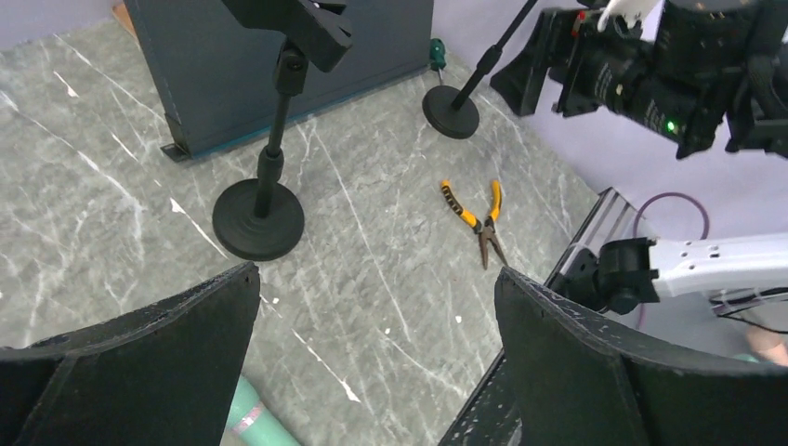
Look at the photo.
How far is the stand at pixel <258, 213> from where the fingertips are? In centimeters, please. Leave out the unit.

36.4

